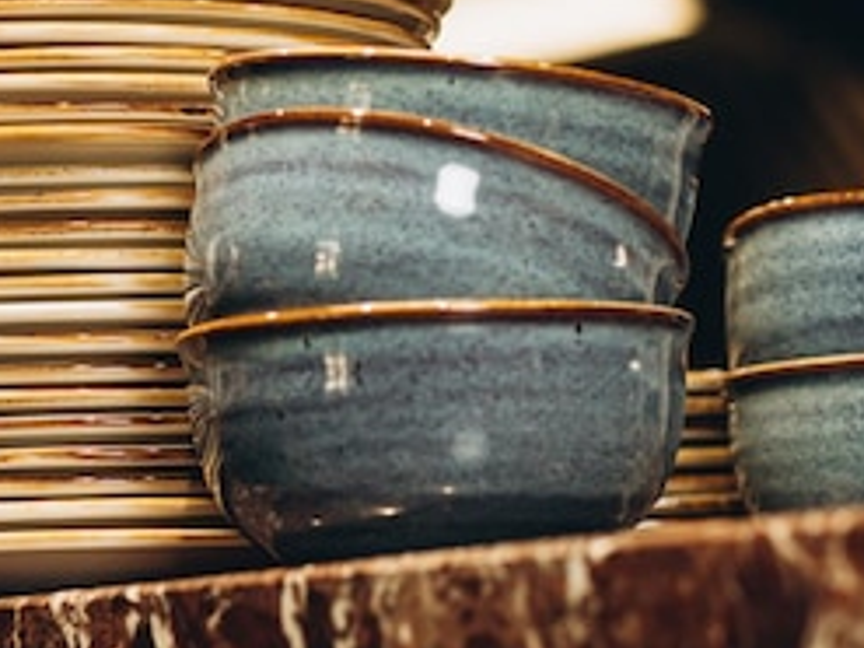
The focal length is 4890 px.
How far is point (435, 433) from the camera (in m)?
1.382
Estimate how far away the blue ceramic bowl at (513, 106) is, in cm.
144.6
